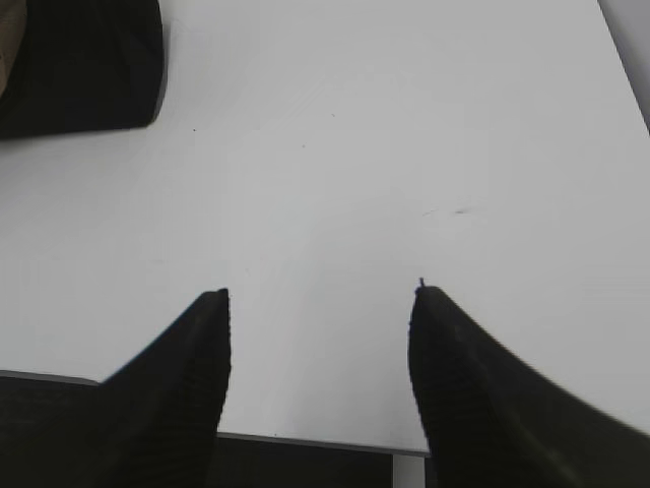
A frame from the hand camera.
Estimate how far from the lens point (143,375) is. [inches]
3.2 in.
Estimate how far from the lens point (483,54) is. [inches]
19.0 in.
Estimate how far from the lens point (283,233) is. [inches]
14.5 in.
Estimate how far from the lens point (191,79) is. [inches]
18.0 in.
